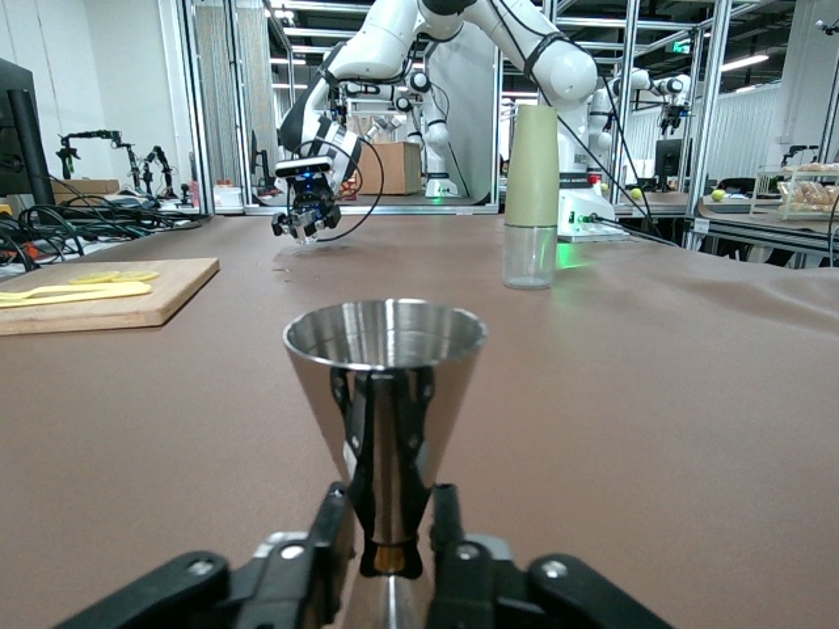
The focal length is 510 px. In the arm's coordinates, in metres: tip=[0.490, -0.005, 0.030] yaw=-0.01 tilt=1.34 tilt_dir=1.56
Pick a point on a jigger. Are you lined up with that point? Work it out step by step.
Jigger: pixel (383, 367)
Spot straight below the gripper: (392, 511)
Error right in the picture ≈ 0.003 m
Error up in the picture ≈ -0.041 m (as if seen from straight overhead; perspective puts the point's pixel above the landing spot)
Picture right, in the arm's axes = (cos(yaw), sin(yaw)) = (cos(-0.01), sin(-0.01)) = (1.000, -0.010)
Picture up, in the arm's axes = (-sin(yaw), cos(yaw)) = (0.010, 1.000)
Move = error right × picture right + error up × picture up = 0.003 × (1.000, -0.010) + (-0.041) × (0.010, 1.000) = (0.003, -0.041) m
New position = tip + move = (0.490, -0.005) + (0.003, -0.041) = (0.493, -0.046) m
Length of the move = √(0.003² + (-0.041)²) = 0.041 m
Lined up (within 0.02 m)? 0.041 ≥ 0.02, so no
